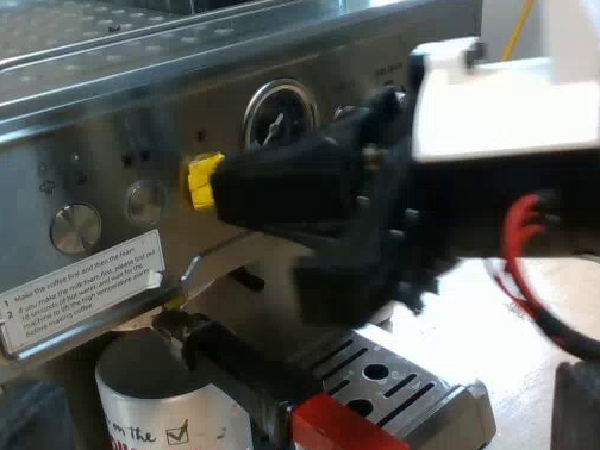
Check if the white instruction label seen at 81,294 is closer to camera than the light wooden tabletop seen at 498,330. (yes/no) Yes.
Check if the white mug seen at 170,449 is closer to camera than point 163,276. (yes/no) No.
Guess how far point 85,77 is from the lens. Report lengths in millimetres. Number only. 260
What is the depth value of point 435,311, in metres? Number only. 0.696
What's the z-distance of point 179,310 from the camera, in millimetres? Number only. 355
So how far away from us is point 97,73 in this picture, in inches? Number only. 10.4
